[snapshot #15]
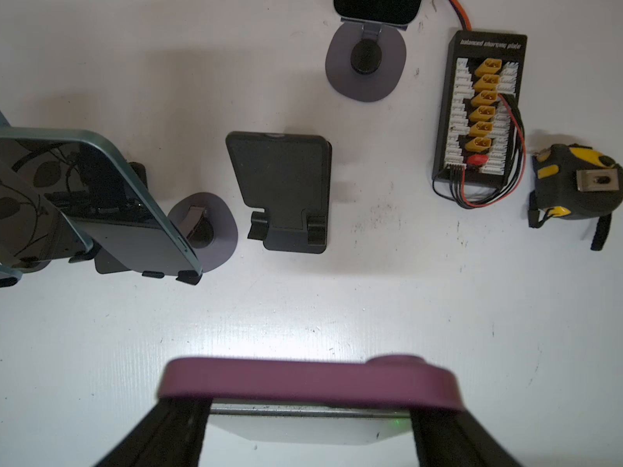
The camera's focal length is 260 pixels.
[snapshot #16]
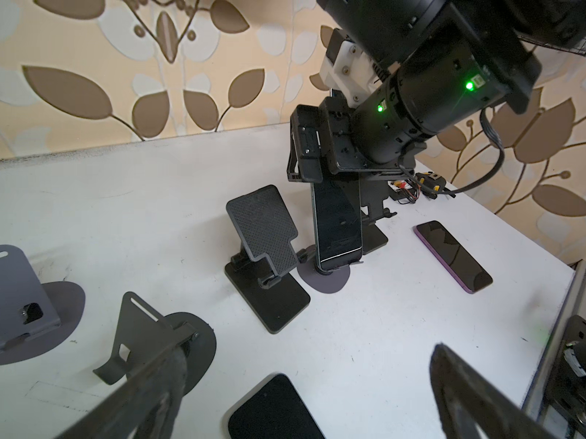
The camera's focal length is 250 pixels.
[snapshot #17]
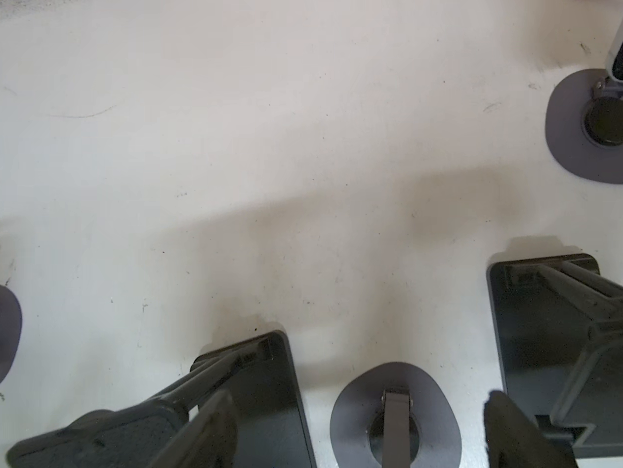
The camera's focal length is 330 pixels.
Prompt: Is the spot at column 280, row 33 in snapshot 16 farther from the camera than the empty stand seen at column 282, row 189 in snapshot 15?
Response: Yep.

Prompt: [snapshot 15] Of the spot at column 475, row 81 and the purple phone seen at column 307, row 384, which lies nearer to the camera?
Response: purple phone seen at column 307, row 384

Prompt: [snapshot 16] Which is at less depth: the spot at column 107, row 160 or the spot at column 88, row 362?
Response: spot at column 88, row 362

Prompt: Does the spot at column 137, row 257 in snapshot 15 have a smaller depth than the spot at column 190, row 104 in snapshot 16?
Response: Yep.

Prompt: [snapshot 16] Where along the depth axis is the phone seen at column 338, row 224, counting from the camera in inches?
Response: 12.4

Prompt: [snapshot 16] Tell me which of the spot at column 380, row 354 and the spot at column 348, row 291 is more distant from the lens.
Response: spot at column 348, row 291

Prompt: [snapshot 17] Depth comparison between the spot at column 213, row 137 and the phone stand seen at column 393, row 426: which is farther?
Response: spot at column 213, row 137

